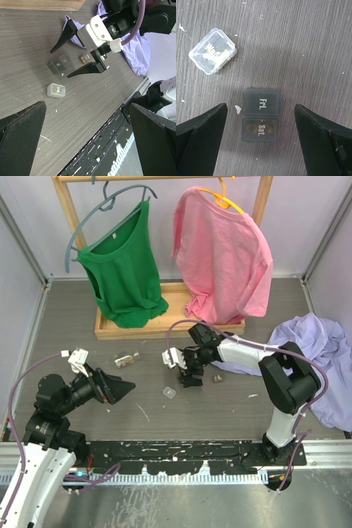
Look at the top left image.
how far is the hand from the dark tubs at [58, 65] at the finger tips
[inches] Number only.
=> 9.8
